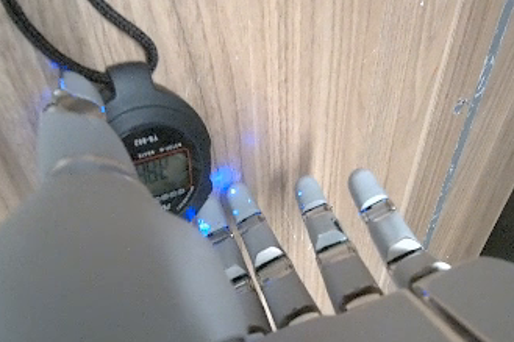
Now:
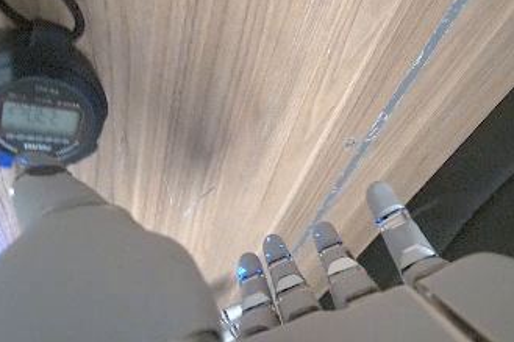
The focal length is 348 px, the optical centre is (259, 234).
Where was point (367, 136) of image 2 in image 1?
[476, 91]
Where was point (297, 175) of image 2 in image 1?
[411, 164]
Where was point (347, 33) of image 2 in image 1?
out of view
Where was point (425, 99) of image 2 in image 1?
out of view
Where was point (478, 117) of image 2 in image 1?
out of view
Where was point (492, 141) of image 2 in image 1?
out of view
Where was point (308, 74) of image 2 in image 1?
[405, 39]
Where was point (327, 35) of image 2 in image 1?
out of view
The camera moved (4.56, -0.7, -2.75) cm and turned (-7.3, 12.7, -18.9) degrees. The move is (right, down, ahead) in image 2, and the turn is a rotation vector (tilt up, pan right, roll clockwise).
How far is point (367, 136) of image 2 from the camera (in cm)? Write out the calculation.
In image 1: (476, 91)
Lens distortion: small, but non-square pixels can throw off triangulation
Estimated depth ~ 37.4 cm
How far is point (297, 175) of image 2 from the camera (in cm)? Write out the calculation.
In image 1: (411, 164)
Lens distortion: small, but non-square pixels can throw off triangulation
Estimated depth ~ 35.9 cm
